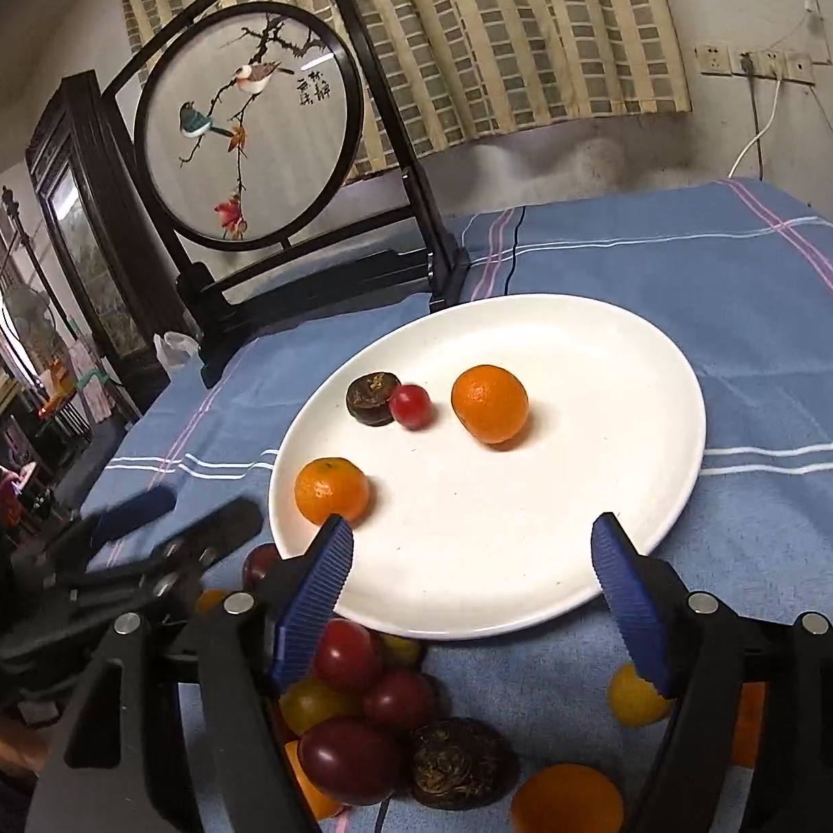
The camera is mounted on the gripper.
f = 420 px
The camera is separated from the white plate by 8.1 inches.
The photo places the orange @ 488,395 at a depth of 8.8 inches.
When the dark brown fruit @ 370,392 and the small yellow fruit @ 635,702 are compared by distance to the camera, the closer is the small yellow fruit.
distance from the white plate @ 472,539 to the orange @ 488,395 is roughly 3.0 inches
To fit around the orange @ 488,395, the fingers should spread 1.5 inches.
